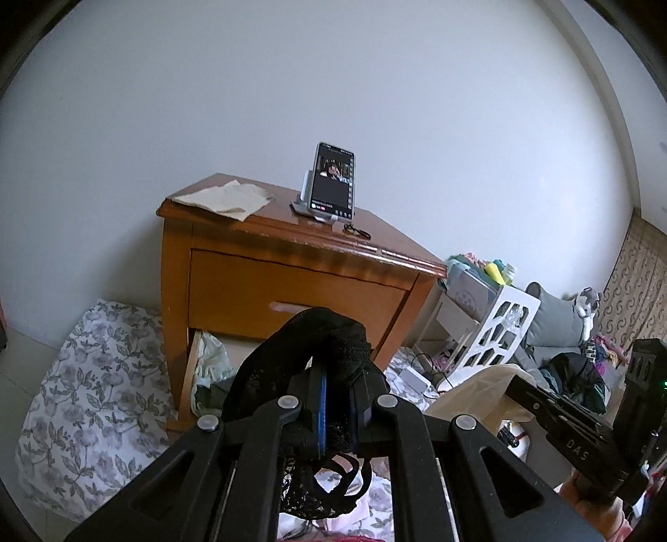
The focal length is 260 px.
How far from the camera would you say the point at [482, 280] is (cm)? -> 77.4 cm.
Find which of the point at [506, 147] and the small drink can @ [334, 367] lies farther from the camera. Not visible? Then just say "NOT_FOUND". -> NOT_FOUND
